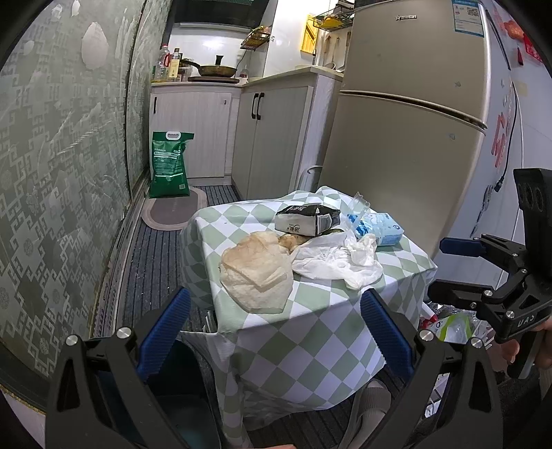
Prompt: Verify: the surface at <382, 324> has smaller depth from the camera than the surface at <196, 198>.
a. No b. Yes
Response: b

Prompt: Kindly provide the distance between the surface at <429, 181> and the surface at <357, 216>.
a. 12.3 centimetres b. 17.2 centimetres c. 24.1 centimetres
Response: b

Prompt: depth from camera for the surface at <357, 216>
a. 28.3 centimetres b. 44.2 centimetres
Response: a

